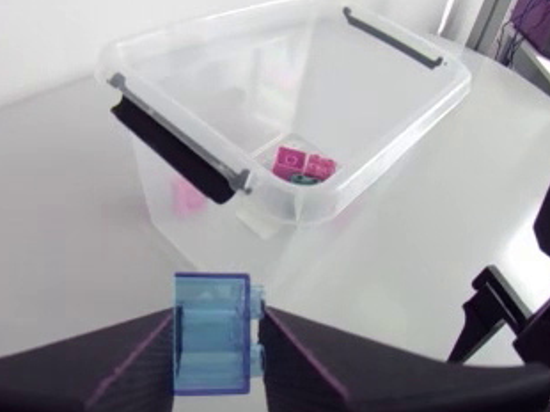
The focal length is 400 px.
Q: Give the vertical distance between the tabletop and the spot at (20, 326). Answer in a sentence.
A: The spot at (20, 326) is 0.000 m above the tabletop.
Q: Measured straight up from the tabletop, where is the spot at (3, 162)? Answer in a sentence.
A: Measured up from the tabletop, the spot at (3, 162) is at 0.000 m.
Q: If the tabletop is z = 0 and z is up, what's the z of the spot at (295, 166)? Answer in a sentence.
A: The spot at (295, 166) is 0.019 m above the tabletop.
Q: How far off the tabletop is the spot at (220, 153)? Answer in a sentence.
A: Relative to the tabletop, the height of the spot at (220, 153) is 0.171 m.
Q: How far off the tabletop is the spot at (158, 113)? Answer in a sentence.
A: The spot at (158, 113) is 0.166 m above the tabletop.
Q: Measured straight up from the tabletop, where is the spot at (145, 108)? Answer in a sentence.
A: The spot at (145, 108) is 0.164 m above the tabletop.
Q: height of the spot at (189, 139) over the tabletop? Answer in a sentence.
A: The spot at (189, 139) is 0.167 m above the tabletop.
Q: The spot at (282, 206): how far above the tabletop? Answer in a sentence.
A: The spot at (282, 206) is 0.167 m above the tabletop.
